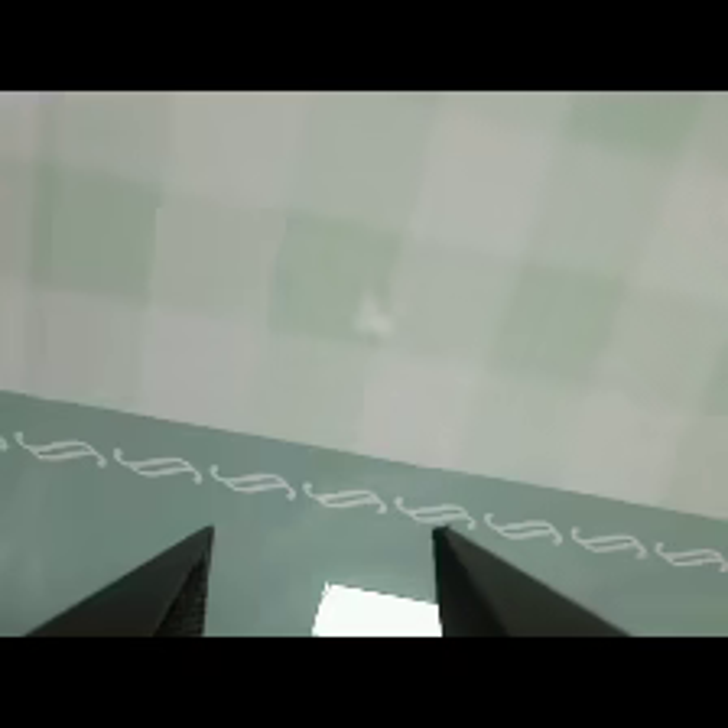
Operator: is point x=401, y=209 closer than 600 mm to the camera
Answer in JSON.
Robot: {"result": true}
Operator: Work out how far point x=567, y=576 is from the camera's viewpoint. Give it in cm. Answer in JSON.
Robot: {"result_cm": 30.1}
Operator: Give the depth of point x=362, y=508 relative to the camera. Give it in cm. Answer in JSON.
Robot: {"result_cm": 28.8}
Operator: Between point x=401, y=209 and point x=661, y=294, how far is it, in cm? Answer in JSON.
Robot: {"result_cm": 9.6}
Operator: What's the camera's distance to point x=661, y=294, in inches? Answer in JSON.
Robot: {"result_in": 10.1}
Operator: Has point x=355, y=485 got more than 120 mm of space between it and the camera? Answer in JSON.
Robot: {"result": true}
